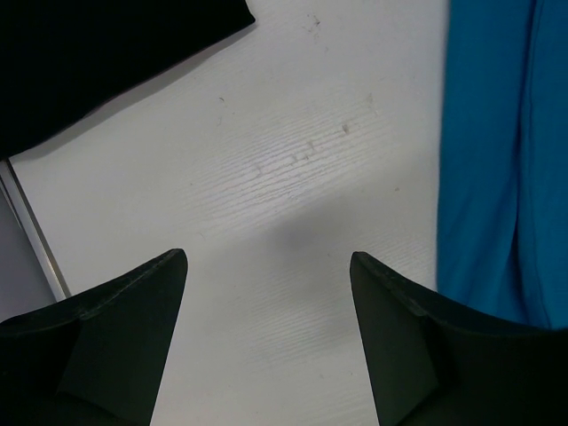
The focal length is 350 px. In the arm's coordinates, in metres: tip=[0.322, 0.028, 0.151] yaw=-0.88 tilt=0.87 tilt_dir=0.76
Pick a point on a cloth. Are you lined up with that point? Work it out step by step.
Cloth: pixel (74, 53)
Going straight down, the gripper lands at: (288, 236)
Error right in the picture ≈ -0.166 m
Error up in the picture ≈ 0.143 m
Picture right, in the arm's axes = (cos(yaw), sin(yaw)) = (cos(-0.88), sin(-0.88)) = (0.637, -0.771)
Picture up, in the arm's axes = (-sin(yaw), cos(yaw)) = (0.771, 0.637)
Move = error right · picture right + error up · picture up = -0.166 · (0.637, -0.771) + 0.143 · (0.771, 0.637) = (0.005, 0.219) m
New position = tip + move = (0.322, 0.028) + (0.005, 0.219) = (0.327, 0.247) m
Length of the move = √(0.005² + 0.219²) = 0.219 m
Lined up (within 0.02 m)? 0.219 ≥ 0.02, so no
